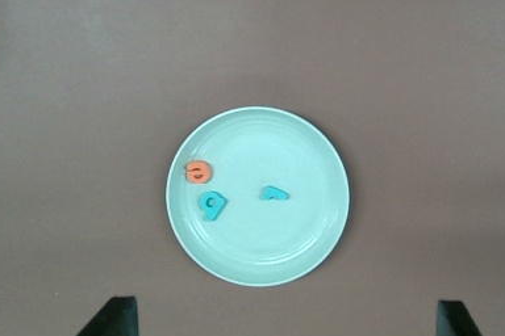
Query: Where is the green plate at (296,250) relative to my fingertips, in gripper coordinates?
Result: left by 1.8 cm, down by 12.7 cm, forward by 39.9 cm
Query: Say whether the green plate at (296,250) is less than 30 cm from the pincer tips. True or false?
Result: false
